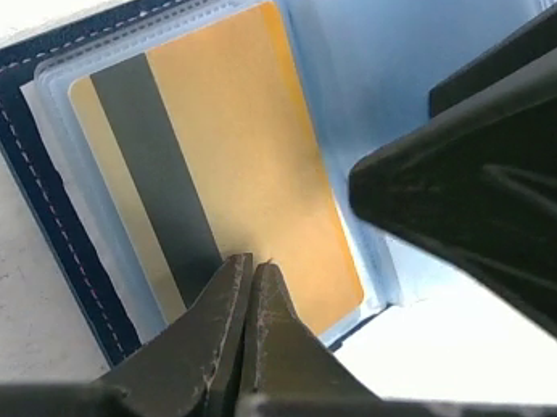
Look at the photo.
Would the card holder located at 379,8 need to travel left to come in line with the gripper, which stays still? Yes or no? Yes
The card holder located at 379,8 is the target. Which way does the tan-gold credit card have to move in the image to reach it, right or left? right
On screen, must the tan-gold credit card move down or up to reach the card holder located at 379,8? up
